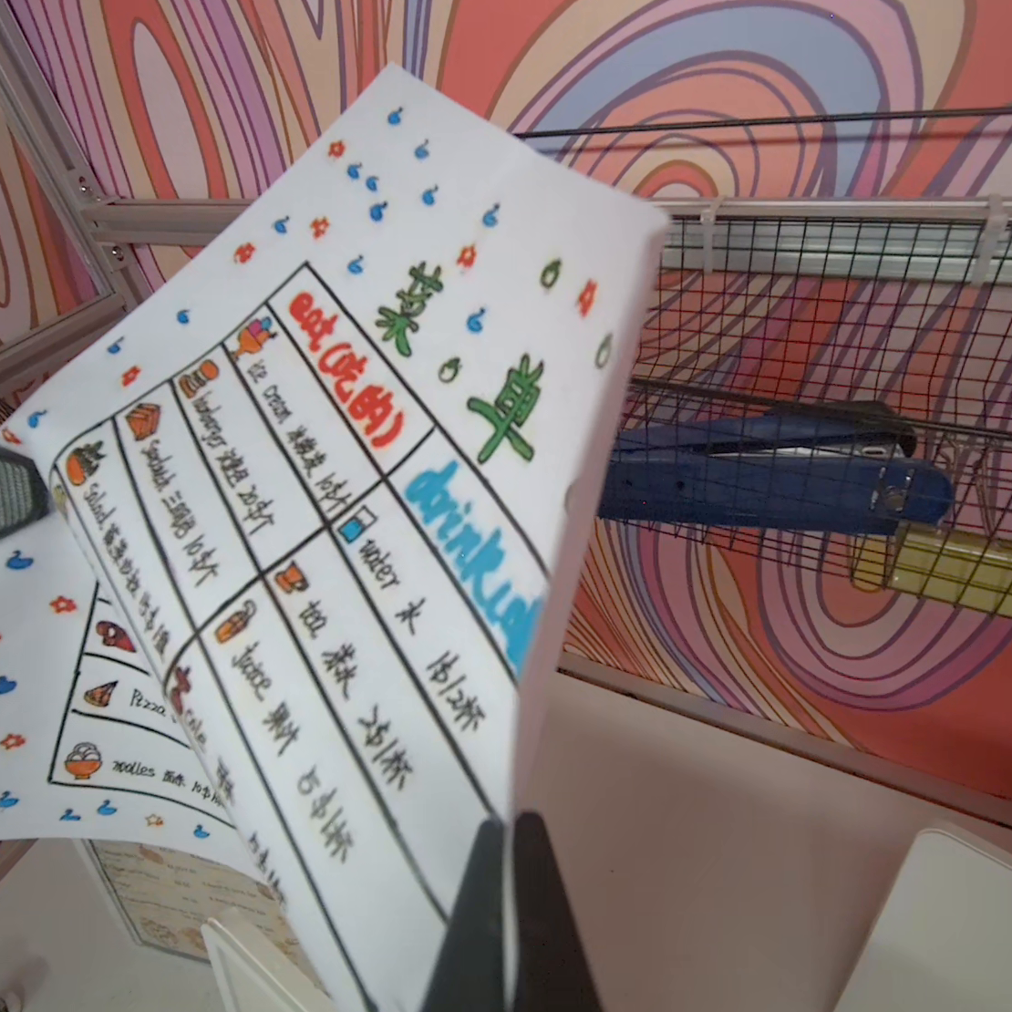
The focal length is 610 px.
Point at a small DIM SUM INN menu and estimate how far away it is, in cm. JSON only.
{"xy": [320, 452], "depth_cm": 15.6}
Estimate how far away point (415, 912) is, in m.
0.103
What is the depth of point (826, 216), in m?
0.325
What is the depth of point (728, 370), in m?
0.457
